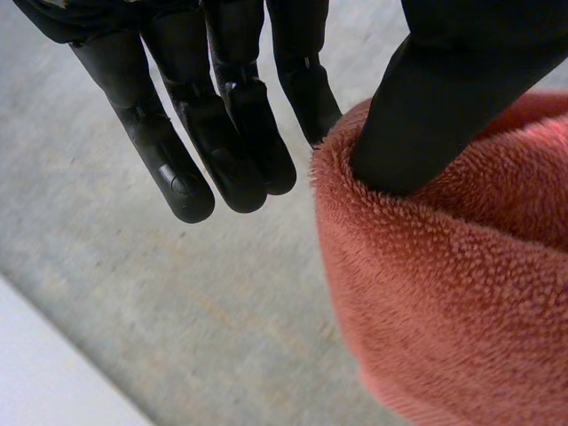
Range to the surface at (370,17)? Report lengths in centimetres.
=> Maybe 75.7 cm.
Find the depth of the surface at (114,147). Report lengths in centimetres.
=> About 75.9 cm.
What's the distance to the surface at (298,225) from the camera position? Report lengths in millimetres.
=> The camera is 669 mm from the surface at (298,225).
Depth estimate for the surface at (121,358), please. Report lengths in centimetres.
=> It's about 65.0 cm away.
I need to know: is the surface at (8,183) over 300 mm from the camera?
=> yes
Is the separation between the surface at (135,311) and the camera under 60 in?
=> yes
